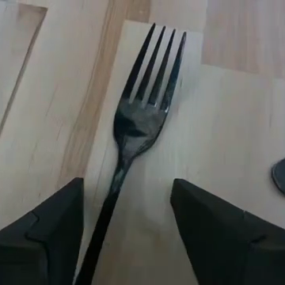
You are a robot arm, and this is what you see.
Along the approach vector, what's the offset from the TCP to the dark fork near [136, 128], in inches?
0.4 in
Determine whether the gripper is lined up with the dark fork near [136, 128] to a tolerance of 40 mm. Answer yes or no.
yes
